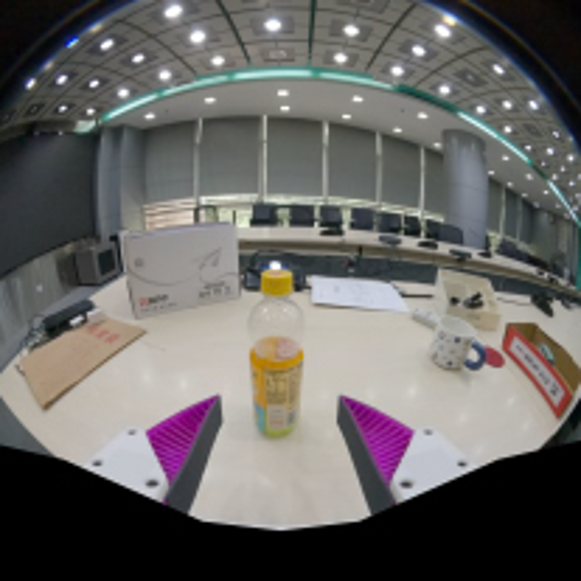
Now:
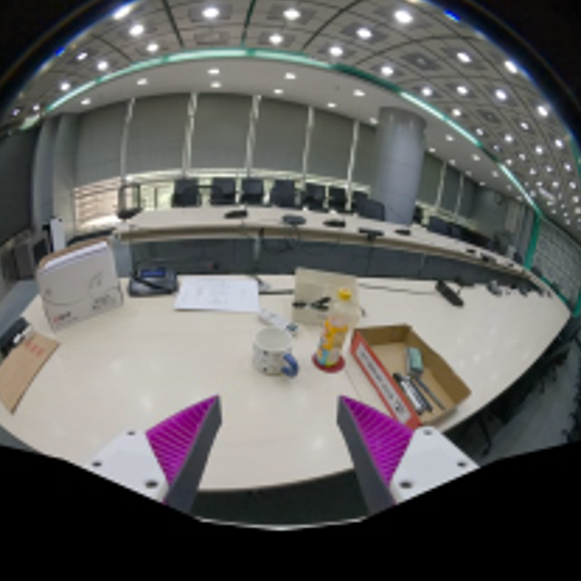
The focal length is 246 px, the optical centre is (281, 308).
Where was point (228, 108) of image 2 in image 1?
[299, 133]
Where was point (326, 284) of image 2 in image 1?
[468, 285]
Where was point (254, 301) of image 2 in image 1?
[399, 302]
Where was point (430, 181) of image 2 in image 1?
[494, 206]
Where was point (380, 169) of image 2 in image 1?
[452, 195]
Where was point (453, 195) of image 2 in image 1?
[513, 220]
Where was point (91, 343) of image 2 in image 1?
[200, 333]
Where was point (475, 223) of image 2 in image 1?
[535, 248]
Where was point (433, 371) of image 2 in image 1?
[557, 364]
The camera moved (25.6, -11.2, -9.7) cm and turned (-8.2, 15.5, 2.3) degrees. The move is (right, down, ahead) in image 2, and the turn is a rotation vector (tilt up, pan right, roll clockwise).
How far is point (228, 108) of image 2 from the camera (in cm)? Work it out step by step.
Same point in image 1: (299, 133)
Lens distortion: too large to triangulate
Depth by eye ≈ 377.1 cm
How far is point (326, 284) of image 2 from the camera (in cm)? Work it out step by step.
Same point in image 1: (468, 285)
Lens distortion: too large to triangulate
Depth by eye ≈ 83.1 cm
